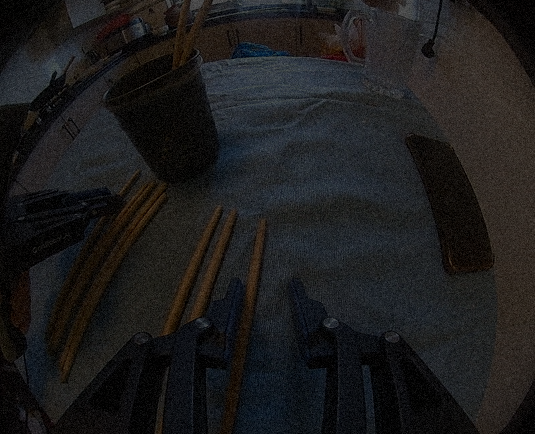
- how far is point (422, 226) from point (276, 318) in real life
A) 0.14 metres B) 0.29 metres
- A
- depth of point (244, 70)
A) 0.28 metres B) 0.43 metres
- A
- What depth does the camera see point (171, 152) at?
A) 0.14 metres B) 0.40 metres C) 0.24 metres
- A
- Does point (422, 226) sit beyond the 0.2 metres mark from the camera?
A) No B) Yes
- A
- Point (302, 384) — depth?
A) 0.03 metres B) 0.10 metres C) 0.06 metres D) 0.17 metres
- B
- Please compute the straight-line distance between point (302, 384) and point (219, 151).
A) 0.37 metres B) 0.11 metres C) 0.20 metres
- C
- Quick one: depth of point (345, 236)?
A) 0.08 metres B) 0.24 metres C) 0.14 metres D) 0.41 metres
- C
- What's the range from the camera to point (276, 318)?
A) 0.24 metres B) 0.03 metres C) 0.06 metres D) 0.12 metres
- D
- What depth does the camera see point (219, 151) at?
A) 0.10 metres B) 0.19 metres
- B
